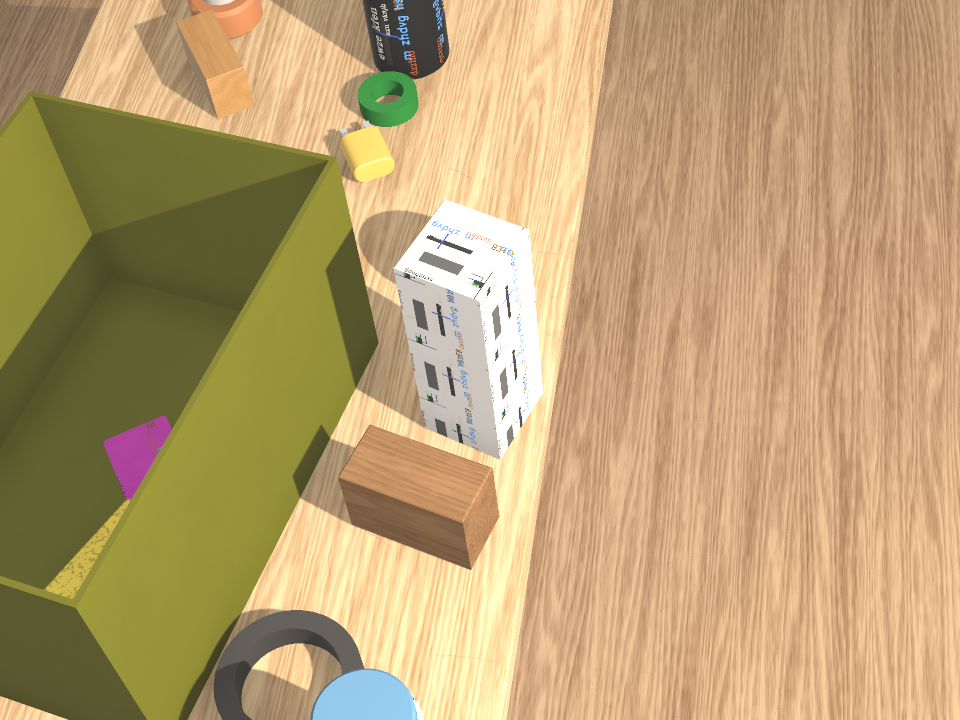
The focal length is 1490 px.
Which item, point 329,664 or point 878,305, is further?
point 878,305

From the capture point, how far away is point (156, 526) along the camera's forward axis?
94.2 cm

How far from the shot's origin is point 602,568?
1.899 metres

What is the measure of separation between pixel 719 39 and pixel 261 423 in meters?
1.627

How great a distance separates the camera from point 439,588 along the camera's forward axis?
1.106 metres

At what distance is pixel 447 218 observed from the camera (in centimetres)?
105.9

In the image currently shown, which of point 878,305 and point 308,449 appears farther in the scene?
point 878,305

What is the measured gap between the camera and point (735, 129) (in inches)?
92.45

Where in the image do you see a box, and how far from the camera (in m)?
(472, 326), 1.041 m

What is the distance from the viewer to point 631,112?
2390 millimetres

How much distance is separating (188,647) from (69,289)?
371 millimetres

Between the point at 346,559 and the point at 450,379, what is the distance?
15.8 centimetres

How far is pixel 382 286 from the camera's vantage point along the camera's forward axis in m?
1.287

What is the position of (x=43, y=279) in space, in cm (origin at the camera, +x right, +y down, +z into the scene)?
(-35.6, -6.6, 121.5)

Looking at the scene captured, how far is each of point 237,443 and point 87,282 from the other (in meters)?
0.327

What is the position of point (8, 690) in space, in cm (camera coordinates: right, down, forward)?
(-33.6, 23.6, 106.3)

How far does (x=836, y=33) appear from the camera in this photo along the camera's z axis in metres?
2.462

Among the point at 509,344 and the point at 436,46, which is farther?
the point at 436,46
